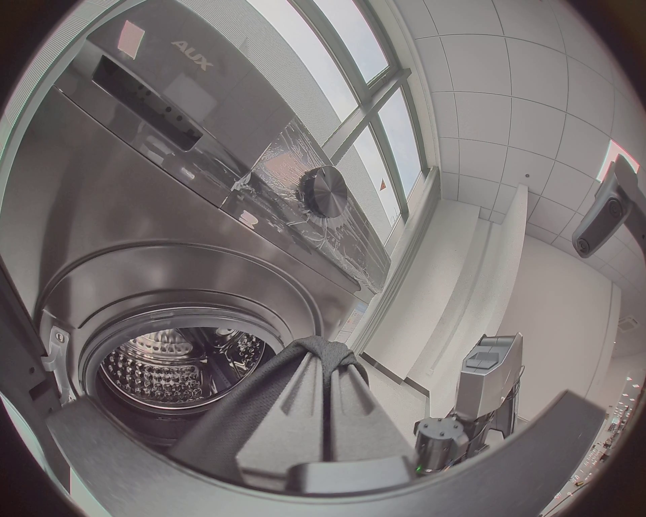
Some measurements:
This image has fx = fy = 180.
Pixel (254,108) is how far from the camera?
About 4.4 inches from the camera.
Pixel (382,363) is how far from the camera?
About 83.4 inches from the camera.
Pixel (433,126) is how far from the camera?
About 59.2 inches from the camera.
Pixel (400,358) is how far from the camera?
About 79.8 inches from the camera.
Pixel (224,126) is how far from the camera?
About 4.0 inches from the camera.
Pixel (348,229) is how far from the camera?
About 9.8 inches from the camera.
